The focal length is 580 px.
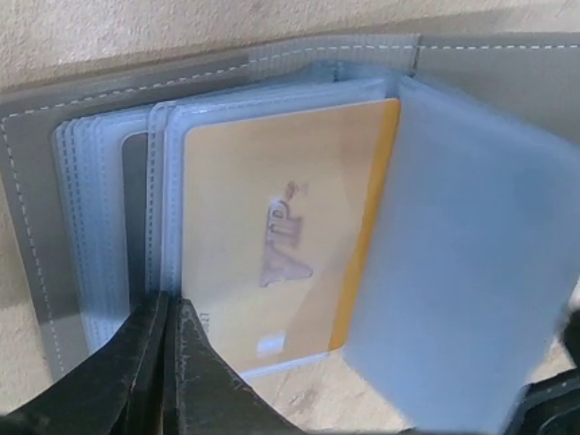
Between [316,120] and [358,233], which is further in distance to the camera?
[358,233]

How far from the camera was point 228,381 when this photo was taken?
91mm

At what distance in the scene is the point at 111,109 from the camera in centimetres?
12.1

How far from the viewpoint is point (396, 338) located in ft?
0.563

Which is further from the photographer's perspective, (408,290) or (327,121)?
(408,290)

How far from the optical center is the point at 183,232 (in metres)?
0.132

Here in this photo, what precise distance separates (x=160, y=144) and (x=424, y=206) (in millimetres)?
67

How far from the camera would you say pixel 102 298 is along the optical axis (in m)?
0.142

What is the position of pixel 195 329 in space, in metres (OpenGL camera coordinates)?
(-0.020, -0.023, -0.117)

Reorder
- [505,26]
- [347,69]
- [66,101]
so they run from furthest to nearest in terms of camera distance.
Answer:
1. [505,26]
2. [347,69]
3. [66,101]

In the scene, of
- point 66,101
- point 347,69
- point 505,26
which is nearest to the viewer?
point 66,101

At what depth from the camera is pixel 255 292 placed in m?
0.154

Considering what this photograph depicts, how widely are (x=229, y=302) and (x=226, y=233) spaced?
0.077 ft

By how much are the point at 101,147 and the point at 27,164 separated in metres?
0.017

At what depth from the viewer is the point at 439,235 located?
150mm

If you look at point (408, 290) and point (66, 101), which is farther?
point (408, 290)

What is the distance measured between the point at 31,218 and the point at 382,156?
0.085 metres

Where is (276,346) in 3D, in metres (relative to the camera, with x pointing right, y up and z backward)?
(-0.005, -0.038, -0.173)

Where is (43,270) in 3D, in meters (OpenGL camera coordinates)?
(-0.061, -0.013, -0.135)

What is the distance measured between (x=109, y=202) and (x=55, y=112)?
0.076 feet

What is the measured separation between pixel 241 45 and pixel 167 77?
0.062ft

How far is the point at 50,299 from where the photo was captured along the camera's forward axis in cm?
14.1

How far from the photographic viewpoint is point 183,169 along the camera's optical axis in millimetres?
122
